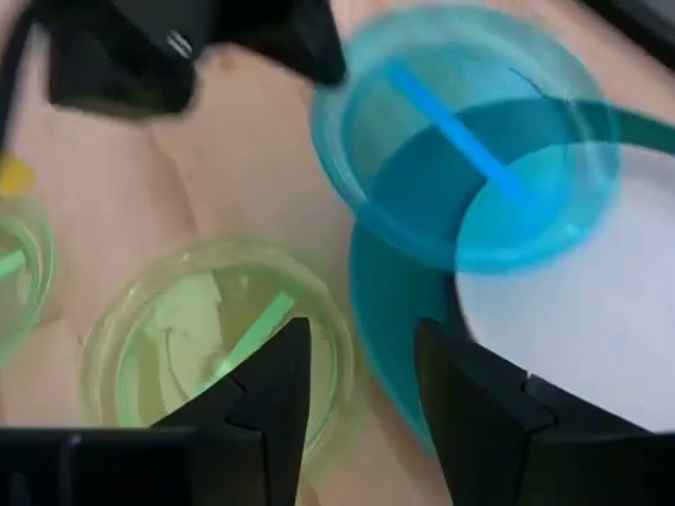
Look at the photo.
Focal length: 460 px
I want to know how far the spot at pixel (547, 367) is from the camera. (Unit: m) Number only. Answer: 0.221
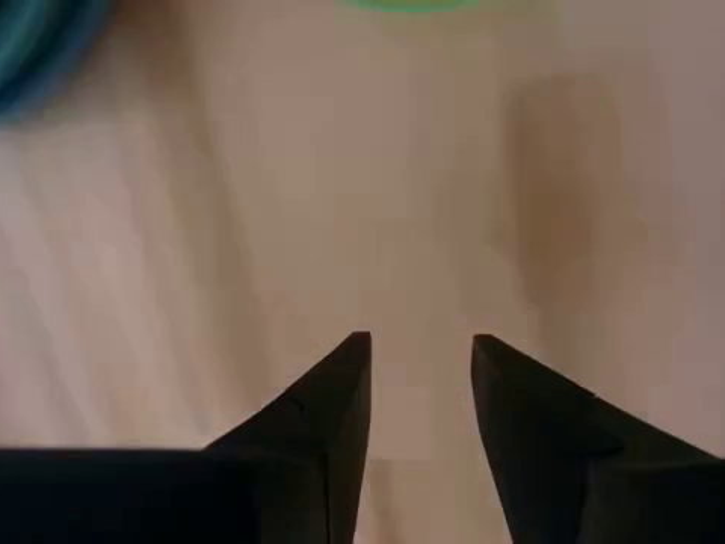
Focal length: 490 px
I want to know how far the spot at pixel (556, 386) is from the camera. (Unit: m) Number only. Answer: 0.077
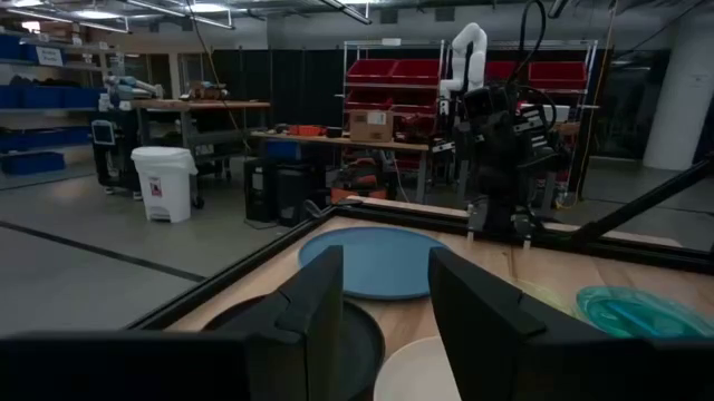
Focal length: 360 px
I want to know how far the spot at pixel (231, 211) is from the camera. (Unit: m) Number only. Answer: 3.480
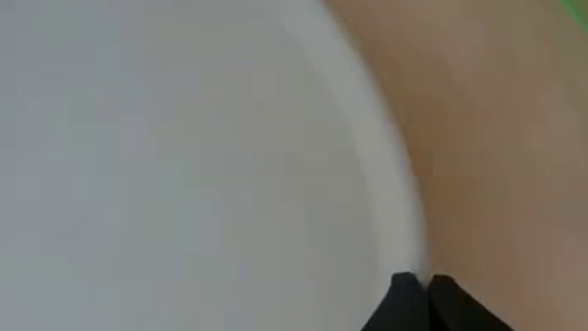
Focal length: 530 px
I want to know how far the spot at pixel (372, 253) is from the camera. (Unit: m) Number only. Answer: 0.110
